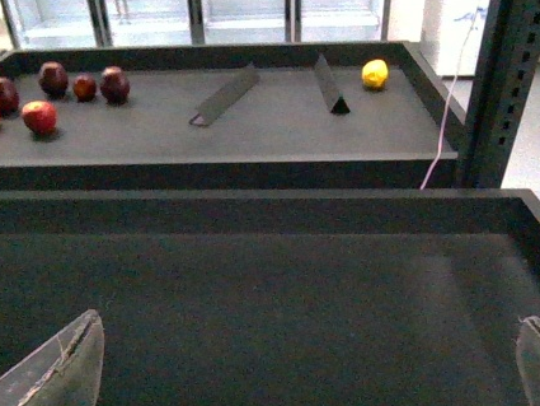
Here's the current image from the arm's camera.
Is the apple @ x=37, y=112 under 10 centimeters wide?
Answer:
Yes.
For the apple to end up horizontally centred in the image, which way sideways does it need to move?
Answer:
Right.
